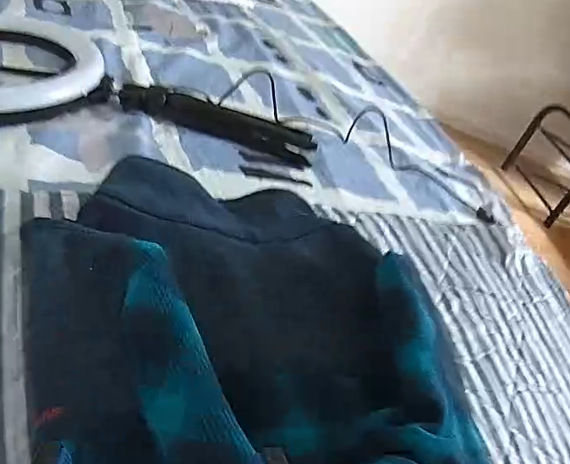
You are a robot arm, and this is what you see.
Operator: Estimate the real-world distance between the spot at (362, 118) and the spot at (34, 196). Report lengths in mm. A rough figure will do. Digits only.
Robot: 551
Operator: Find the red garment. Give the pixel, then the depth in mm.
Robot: not in the image
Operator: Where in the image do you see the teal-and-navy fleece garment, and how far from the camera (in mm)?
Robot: (238, 367), 283 mm
